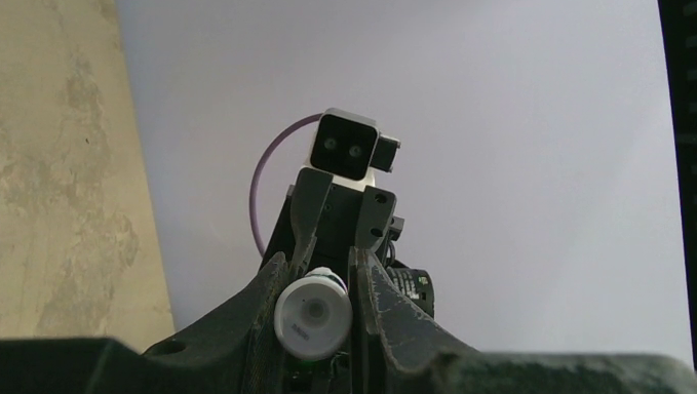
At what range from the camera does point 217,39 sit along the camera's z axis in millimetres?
757

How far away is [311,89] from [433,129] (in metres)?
0.226

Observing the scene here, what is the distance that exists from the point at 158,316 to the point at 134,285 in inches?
3.50

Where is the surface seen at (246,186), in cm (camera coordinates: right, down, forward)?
(-17.9, -1.9, 77.7)

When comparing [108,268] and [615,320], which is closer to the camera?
[108,268]

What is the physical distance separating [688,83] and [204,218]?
9.866ft

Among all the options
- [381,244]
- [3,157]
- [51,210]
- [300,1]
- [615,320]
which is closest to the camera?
[381,244]

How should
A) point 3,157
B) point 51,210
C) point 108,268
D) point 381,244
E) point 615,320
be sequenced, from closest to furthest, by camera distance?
point 381,244 < point 3,157 < point 51,210 < point 108,268 < point 615,320

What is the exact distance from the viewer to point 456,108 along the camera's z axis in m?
0.775

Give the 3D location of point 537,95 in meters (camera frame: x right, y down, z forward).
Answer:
(0.335, -0.180, 0.773)

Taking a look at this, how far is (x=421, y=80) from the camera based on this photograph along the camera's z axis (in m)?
0.770

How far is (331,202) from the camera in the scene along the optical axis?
285 millimetres

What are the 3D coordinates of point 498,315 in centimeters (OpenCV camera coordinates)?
(27.2, 21.5, 80.5)

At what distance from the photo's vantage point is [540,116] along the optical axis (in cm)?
77.6

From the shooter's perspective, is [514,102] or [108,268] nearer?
[108,268]

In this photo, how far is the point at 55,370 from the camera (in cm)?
3.3

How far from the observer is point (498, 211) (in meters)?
0.789

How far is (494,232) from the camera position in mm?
792

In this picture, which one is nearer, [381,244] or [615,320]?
[381,244]

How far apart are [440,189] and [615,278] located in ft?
1.186

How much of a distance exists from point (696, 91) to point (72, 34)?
3139mm

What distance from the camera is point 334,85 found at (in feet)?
2.519

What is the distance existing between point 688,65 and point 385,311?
10.895 feet
